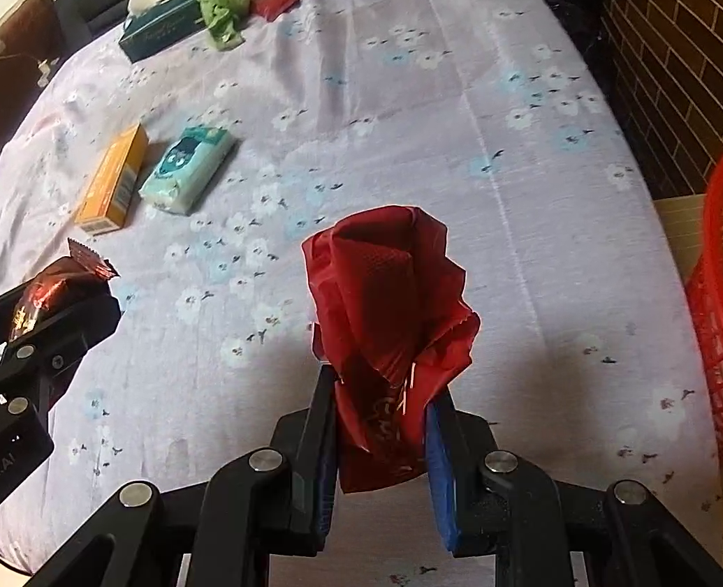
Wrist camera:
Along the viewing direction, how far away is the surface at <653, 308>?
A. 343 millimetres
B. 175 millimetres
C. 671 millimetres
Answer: B.
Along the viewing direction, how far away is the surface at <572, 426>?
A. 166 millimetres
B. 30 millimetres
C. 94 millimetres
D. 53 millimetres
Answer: A.
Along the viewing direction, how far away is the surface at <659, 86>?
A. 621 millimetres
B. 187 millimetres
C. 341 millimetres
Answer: A.
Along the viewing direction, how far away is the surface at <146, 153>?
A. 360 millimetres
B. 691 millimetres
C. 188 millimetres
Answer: A.
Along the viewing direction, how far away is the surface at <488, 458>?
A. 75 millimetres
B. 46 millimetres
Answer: A.
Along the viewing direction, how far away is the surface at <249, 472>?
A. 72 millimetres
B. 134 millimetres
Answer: A.
